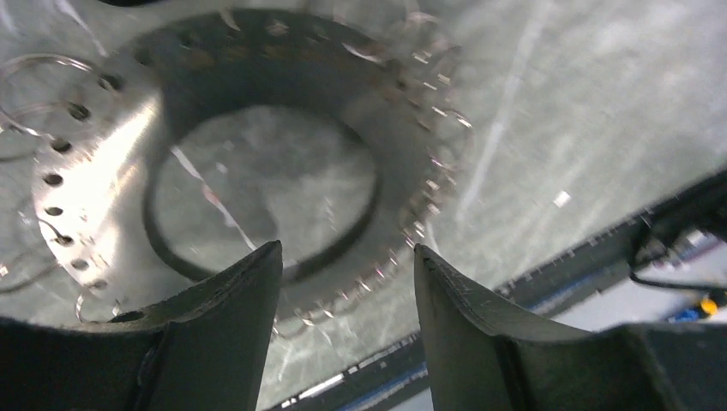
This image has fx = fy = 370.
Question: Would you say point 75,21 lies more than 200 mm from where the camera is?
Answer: No.

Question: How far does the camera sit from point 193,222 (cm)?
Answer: Its depth is about 13.6 cm.

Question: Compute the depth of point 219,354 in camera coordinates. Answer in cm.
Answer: The camera is 8.4 cm from point 219,354.

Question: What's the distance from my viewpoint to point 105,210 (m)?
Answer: I'd estimate 0.118 m.

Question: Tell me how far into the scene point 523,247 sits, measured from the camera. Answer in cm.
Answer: Depth: 25.4 cm.

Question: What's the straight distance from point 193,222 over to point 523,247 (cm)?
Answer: Approximately 21.1 cm.

